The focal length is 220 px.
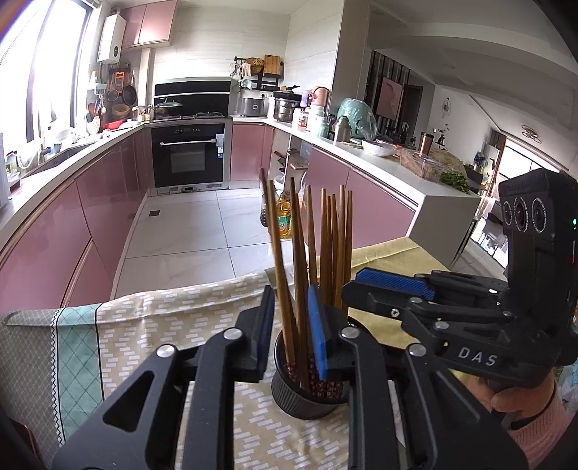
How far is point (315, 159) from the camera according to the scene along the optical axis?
4.124ft

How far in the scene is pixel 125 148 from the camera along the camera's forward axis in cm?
123.4

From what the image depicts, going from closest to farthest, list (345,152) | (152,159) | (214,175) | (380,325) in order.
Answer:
(380,325)
(345,152)
(152,159)
(214,175)

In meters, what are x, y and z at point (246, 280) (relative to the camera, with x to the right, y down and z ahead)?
(-0.064, 0.067, 0.319)

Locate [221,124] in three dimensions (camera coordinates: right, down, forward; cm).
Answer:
(-67.2, -106.9, 190.3)

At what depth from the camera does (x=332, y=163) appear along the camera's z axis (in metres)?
1.093

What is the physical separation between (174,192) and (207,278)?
130.5 centimetres

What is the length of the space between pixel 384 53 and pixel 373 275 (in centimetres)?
388.8

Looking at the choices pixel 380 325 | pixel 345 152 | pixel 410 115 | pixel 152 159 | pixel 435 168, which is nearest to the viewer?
pixel 380 325

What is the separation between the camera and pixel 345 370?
6.7 cm

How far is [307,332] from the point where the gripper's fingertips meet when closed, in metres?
0.065

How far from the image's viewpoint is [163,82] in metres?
1.713

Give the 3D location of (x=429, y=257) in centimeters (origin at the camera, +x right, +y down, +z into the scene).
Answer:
(32.9, 5.4, 45.3)

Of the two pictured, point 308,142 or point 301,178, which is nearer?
point 308,142

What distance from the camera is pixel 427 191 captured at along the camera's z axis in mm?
644

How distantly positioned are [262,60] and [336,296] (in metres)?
2.828

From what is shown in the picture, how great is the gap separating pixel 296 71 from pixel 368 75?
4.863 feet

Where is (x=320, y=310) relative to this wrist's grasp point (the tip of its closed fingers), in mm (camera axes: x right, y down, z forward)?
(15, 1, -29)

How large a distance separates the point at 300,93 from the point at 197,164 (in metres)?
1.224

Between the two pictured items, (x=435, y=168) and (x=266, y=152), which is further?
(x=266, y=152)

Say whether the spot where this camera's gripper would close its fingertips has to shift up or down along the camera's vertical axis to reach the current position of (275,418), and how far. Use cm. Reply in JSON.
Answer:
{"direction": "down", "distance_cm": 15.8}

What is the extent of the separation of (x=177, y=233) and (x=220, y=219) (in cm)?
40.4

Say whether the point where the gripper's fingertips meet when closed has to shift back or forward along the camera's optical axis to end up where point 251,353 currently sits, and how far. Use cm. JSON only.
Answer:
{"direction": "back", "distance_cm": 5.8}

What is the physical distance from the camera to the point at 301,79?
6.061ft

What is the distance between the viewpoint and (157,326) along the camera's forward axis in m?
0.230

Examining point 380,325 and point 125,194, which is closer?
point 380,325

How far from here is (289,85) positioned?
6.972ft
